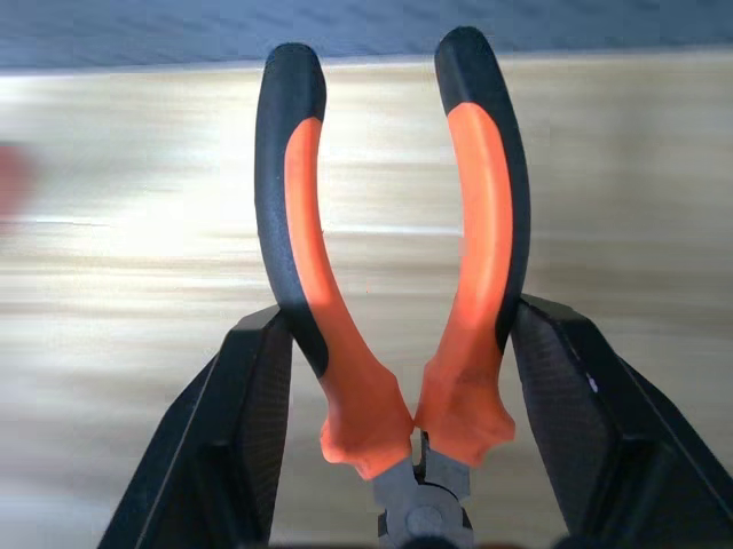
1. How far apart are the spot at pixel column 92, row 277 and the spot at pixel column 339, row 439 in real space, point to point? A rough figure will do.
201 mm
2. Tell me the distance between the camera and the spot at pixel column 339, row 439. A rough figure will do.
92 mm
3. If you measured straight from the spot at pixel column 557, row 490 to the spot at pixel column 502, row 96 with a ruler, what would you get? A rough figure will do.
75 mm
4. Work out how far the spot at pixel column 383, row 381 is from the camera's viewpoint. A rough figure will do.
90 mm
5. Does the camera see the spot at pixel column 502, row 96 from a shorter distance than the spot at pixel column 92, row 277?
yes
